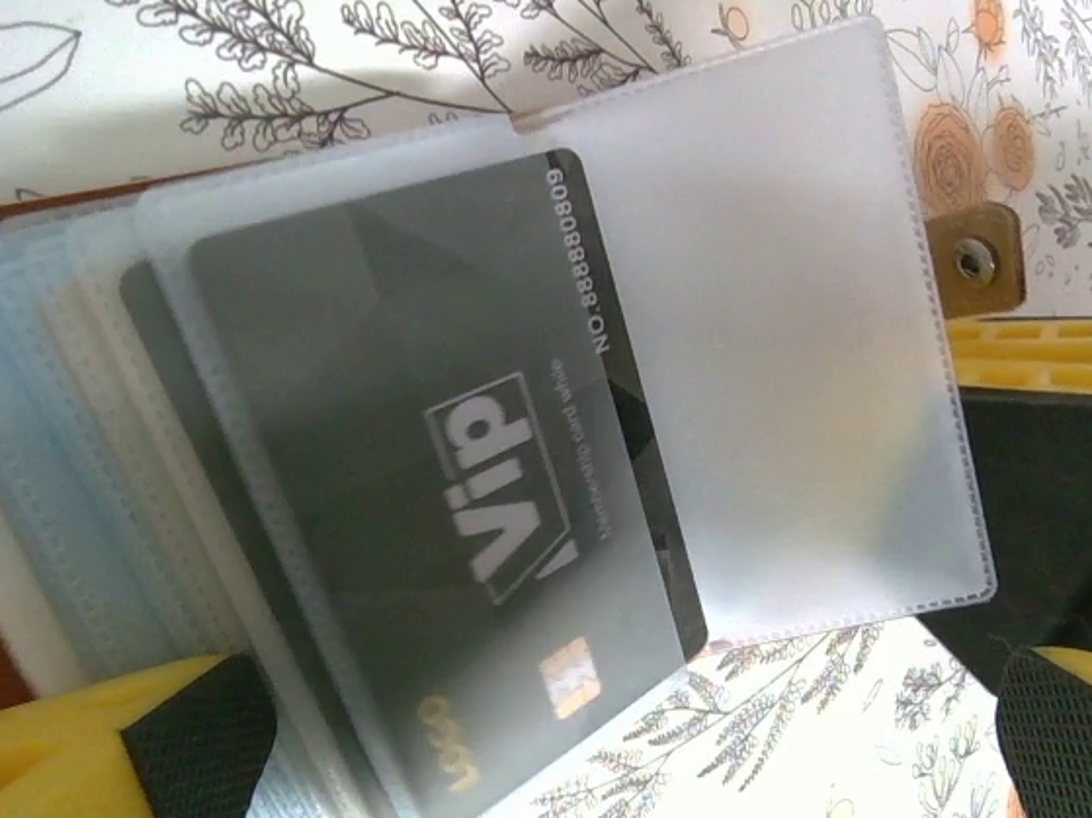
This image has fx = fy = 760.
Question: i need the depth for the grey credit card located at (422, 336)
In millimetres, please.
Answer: 96 millimetres

